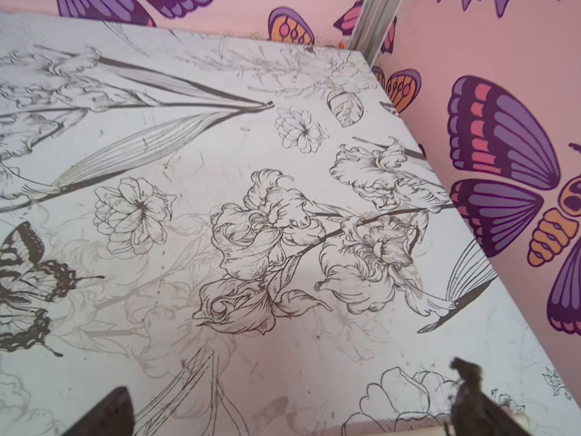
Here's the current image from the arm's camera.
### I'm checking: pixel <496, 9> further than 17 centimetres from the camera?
Yes.

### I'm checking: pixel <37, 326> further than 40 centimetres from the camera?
No.

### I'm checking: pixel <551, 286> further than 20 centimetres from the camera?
Yes.

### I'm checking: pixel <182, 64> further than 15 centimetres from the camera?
Yes.

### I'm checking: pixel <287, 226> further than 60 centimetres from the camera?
No.

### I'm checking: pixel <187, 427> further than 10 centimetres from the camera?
Yes.

